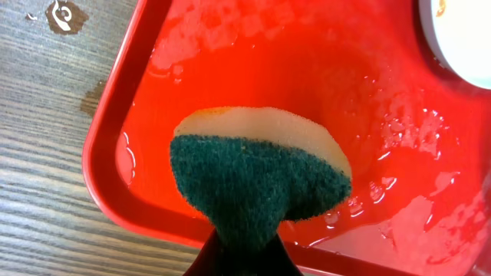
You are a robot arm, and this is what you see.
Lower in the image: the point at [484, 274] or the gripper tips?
In the image, the point at [484, 274] appears lower than the gripper tips.
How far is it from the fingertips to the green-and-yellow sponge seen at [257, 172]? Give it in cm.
Measured from the fingertips, the green-and-yellow sponge seen at [257, 172] is 3.7 centimeters away.
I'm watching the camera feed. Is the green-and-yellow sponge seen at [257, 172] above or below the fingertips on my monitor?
The green-and-yellow sponge seen at [257, 172] appears above the fingertips in the camera image.
